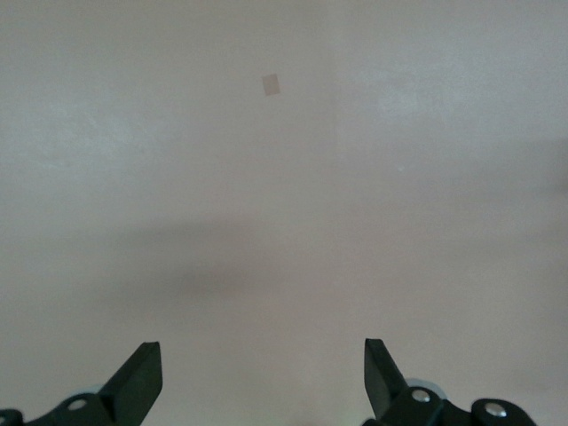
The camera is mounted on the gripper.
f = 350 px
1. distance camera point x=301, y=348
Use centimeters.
Roughly 62.0 centimetres.
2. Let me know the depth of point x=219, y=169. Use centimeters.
Close to 56.3 centimetres.
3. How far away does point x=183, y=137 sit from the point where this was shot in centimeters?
Its depth is about 55.4 centimetres.
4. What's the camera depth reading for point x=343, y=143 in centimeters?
54.8 centimetres or so.
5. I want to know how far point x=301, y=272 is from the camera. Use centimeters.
The camera is 59.2 centimetres from point x=301, y=272.
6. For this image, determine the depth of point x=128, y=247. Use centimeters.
It's about 59.4 centimetres away.
